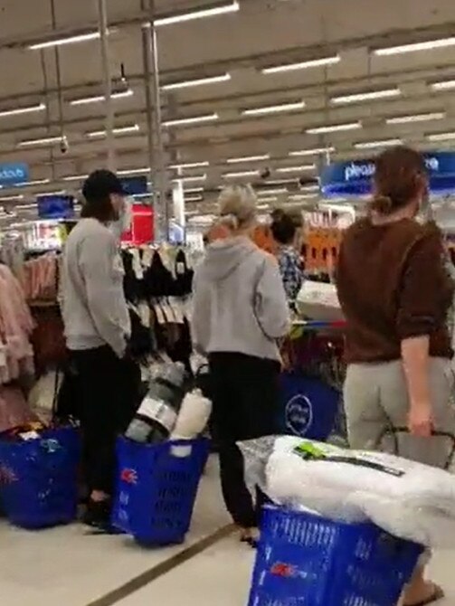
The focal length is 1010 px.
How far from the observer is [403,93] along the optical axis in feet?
55.6

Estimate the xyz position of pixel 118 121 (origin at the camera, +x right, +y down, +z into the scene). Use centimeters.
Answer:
(-203, -337, 1872)

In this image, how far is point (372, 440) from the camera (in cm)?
301

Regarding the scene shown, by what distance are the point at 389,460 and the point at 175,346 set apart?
3.15m

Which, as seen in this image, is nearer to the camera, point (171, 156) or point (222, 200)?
point (222, 200)

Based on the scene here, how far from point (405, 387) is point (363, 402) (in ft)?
0.50

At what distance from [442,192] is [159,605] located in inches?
379

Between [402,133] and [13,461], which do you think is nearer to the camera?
[13,461]

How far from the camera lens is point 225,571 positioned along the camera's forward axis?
3896 mm

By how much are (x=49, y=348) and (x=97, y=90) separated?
11653 millimetres

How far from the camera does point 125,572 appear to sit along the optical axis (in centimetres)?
389

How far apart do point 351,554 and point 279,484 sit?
246mm

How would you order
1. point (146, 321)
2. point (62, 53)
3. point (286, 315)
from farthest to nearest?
point (62, 53)
point (146, 321)
point (286, 315)

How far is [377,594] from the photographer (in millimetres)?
2467

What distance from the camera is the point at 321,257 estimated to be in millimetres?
6031

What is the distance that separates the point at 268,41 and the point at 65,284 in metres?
10.4

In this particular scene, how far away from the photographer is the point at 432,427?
2854 mm

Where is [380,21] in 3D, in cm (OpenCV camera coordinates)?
(204, -376, 1344)

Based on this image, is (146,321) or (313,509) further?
(146,321)

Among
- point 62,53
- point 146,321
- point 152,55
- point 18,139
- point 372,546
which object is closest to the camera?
point 372,546

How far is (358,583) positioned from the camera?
7.86 ft

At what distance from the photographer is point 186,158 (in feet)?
75.9

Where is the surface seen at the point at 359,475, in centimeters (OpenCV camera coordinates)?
(31, 41, 240)
